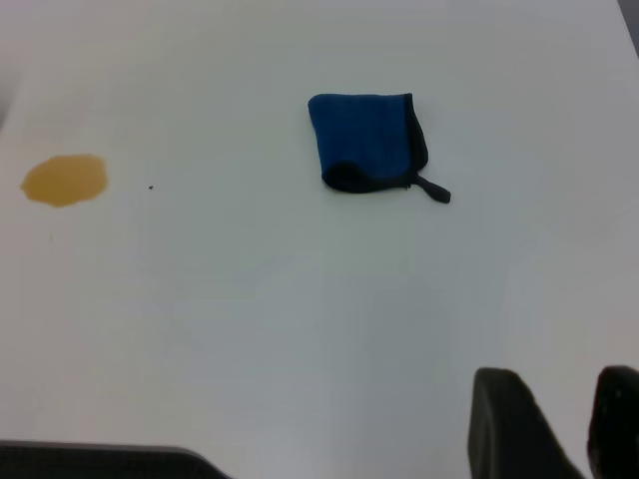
At what distance from the camera does the surface at 259,117 appear?
Options: 64.3cm | 40.4cm
Answer:
64.3cm
Which has the larger depth value, the rag at 366,140 or the surface at 16,411?
Options: the surface at 16,411 | the rag at 366,140
Answer:
the rag at 366,140
i need the depth for the surface at 395,284
Options: 21.1cm | 53.8cm | 33.7cm | 85.8cm
Answer:
53.8cm
Say the depth of the surface at 62,100.
Options: 65.3cm | 214.9cm | 36.0cm | 118.5cm
Answer:
65.3cm
Depth of the surface at 533,286 from the viewer?
Options: 218.5cm | 440.6cm | 108.4cm | 53.7cm
Answer:
53.7cm
Camera distance of the surface at 438,48?
Options: 69.9cm | 37.3cm
Answer:
69.9cm
